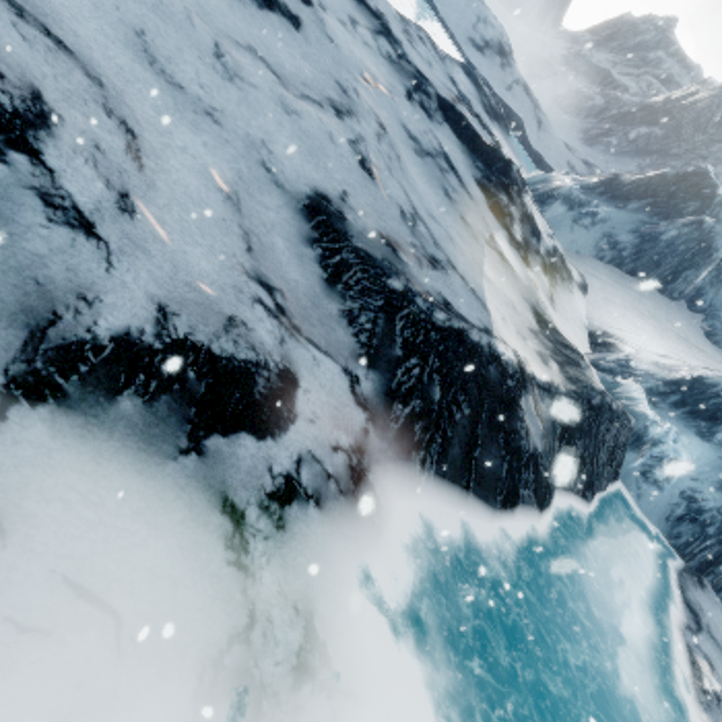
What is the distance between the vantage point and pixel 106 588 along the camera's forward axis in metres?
4.46

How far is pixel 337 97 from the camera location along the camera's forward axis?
12839 mm

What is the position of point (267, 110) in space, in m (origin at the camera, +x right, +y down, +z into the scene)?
(-1.29, -3.63, 9.64)

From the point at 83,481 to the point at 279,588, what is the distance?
1765mm

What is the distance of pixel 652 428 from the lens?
1656cm

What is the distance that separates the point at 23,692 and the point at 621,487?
1499cm

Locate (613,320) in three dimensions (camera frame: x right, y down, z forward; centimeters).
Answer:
(978, -155, 2426)

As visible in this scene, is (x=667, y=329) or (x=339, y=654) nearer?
(x=339, y=654)

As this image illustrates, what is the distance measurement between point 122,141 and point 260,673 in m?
4.82

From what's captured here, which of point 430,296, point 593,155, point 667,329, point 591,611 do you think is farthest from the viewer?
point 593,155

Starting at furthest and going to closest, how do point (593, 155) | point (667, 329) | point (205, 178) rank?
point (593, 155)
point (667, 329)
point (205, 178)

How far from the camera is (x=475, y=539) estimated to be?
8.78 m

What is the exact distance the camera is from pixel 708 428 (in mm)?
19027

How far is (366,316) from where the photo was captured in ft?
27.7

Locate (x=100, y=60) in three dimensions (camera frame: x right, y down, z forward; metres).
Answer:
(-2.62, -3.09, 7.05)

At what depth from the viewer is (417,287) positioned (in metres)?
9.49

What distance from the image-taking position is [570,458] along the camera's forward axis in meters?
12.6

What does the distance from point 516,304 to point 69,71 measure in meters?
11.0

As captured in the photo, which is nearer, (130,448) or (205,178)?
(130,448)

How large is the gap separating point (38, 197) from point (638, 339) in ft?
73.2

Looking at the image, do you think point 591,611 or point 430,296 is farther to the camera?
point 591,611

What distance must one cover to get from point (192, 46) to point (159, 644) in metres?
7.39

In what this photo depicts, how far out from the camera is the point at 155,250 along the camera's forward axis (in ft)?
19.6
